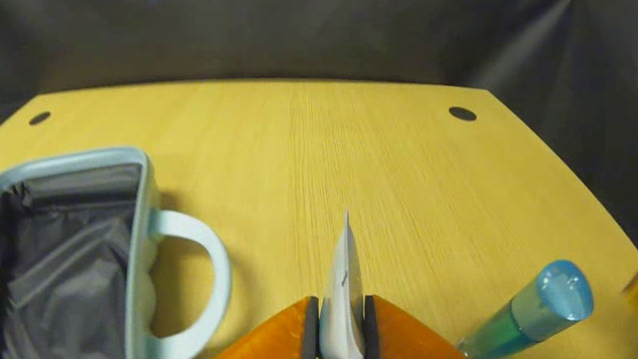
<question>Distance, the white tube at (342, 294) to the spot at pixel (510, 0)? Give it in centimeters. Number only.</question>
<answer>73.3</answer>
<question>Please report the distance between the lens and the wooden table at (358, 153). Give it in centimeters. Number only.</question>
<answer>41.5</answer>
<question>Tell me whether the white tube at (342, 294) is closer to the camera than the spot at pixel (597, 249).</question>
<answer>Yes.</answer>
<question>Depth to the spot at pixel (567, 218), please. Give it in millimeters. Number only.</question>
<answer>323</answer>
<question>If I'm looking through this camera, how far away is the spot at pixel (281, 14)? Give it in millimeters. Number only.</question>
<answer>509</answer>
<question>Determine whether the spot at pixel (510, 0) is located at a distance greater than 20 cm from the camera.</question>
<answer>Yes.</answer>
